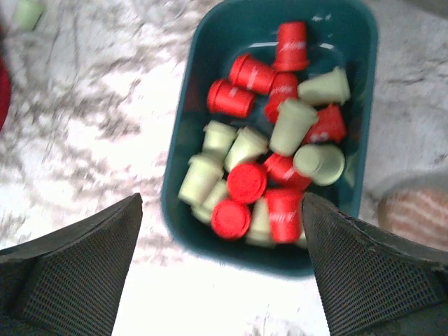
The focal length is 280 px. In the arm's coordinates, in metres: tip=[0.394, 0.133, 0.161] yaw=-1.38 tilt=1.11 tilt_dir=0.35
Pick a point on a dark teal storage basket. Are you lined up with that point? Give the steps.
Dark teal storage basket: at (239, 27)
Where the gripper would land, going straight down: (256, 213)
Gap right in the picture ~ -0.011 m
Gap up in the picture ~ 0.191 m
Picture right, in the arm's axes = (cos(yaw), sin(yaw)) = (cos(-1.38), sin(-1.38)) = (0.190, -0.982)
Picture up, in the arm's axes = (-sin(yaw), cos(yaw)) = (0.982, 0.190)
Move = gap right * picture right + gap up * picture up = -0.011 * (0.190, -0.982) + 0.191 * (0.982, 0.190) = (0.185, 0.047) m
Target = tip + move = (0.394, 0.133) + (0.185, 0.047) = (0.579, 0.180) m
Distance to move = sqrt(0.185**2 + 0.047**2) = 0.191 m
Lined up (within 0.02 m)? 0.191 >= 0.02, so no
